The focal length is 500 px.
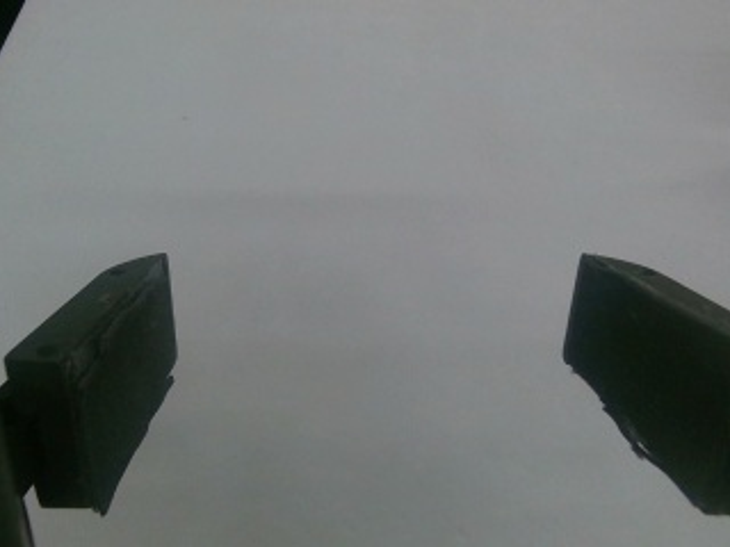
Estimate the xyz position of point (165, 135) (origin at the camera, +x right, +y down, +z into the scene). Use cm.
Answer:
(-7.6, -5.3, 18.3)

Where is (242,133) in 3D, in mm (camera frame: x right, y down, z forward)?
(-48, -55, 190)

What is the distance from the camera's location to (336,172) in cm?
18.5

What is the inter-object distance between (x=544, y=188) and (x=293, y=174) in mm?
96

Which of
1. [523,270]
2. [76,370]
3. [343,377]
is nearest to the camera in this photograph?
[76,370]

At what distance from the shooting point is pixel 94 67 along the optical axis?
199mm

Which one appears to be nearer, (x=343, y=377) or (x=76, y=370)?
(x=76, y=370)

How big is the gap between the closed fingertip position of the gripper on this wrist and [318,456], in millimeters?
50

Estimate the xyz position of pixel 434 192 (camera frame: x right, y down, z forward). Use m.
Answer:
(0.025, -0.030, 0.187)

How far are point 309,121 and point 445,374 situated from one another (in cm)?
11.4

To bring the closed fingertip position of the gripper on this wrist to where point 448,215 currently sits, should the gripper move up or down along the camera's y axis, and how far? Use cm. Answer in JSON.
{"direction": "up", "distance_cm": 2.3}

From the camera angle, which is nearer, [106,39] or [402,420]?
[402,420]

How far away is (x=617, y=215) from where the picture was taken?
194mm

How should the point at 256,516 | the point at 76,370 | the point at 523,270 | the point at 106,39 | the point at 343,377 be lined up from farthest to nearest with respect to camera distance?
the point at 106,39
the point at 523,270
the point at 343,377
the point at 256,516
the point at 76,370

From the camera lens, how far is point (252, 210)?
0.555ft

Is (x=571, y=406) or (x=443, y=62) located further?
(x=443, y=62)

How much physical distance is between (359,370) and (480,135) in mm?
118

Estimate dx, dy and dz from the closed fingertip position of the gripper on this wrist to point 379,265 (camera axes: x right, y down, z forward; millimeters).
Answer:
(5, -5, 52)

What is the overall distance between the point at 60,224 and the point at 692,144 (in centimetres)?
25.4

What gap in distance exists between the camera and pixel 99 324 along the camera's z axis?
0.07 m

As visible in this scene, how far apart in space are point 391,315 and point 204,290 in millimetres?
58

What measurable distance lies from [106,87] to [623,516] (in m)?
0.23

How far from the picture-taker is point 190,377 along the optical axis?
13.4cm

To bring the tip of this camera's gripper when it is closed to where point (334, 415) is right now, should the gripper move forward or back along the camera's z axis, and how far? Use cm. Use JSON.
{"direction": "forward", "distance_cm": 2.2}

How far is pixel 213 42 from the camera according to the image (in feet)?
0.72

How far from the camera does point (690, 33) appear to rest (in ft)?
0.92

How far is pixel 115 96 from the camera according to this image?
191mm
